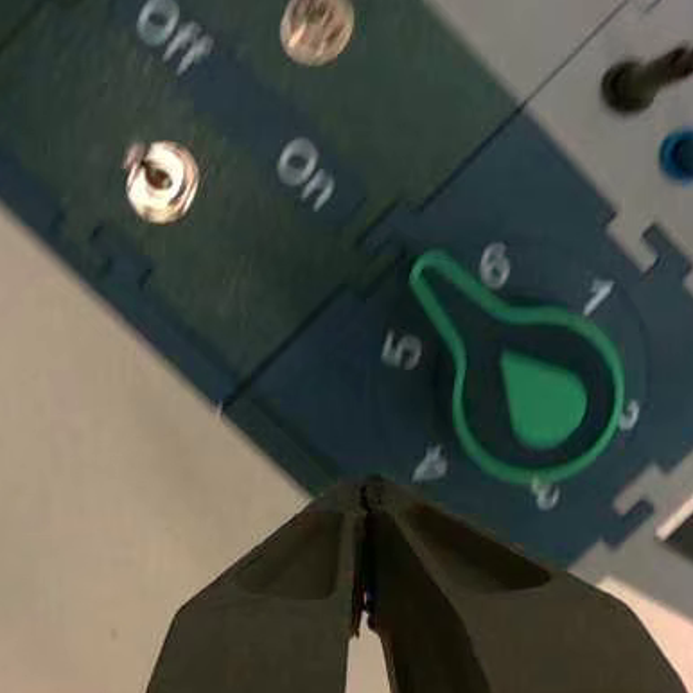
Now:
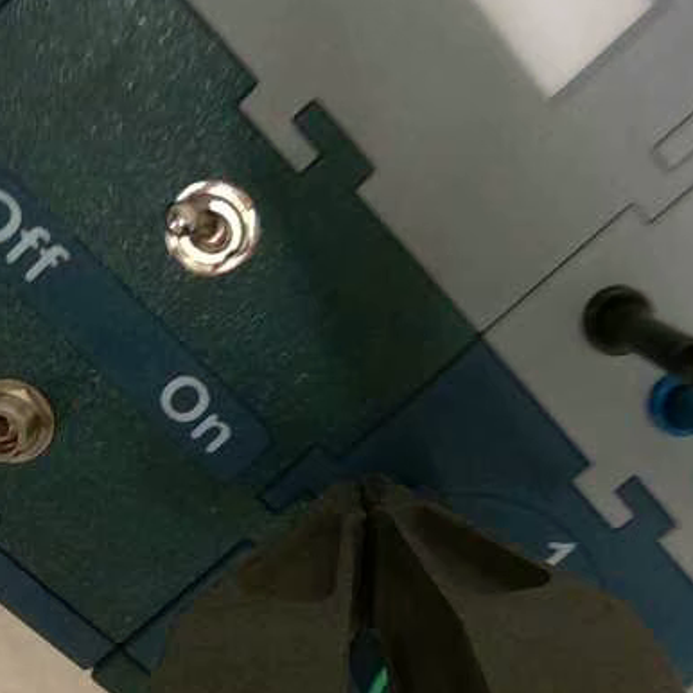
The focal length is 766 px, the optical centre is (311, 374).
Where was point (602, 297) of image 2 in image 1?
[615, 68]
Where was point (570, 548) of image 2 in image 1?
[607, 289]
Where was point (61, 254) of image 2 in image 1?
[207, 45]
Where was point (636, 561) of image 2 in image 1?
[664, 301]
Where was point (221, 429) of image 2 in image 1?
[326, 187]
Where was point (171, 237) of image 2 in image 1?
[287, 32]
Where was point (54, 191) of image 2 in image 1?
out of view
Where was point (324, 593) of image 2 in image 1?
on the gripper
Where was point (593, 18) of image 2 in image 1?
out of view
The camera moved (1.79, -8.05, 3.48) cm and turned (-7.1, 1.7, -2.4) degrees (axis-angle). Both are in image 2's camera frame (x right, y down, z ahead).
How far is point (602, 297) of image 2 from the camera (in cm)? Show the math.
Match in image 1: (615, 68)
Lens distortion: small
Corrected for the turn = (615, 68) rotated by (7.1, -1.7, 2.4) degrees = (621, -30)
Shift in y = -30 - 297 = -327 px
Pixels from centre = -30 - 374 = -404 px
Depth = (focal length * move down - pixels from centre * move ahead) / shift = (766 * (-8.05) - (-404) * 3.48) / (-327) = (-6166.3 - (-1405.92)) / (-327) = -4760.38 / (-327) = 14.6 cm
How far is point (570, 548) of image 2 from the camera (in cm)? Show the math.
Match in image 1: (607, 289)
Lens distortion: small
Corrected for the turn = (607, 289) rotated by (7.1, -1.7, 2.4) degrees = (592, 205)
Shift in y = 205 - 548 = -343 px
Pixels from centre = 205 - 374 = -169 px
Depth = (focal length * move down - pixels from centre * move ahead) / shift = (766 * (-8.05) - (-169) * 3.48) / (-343) = (-6166.3 - (-588.12)) / (-343) = -5578.18 / (-343) = 16.3 cm
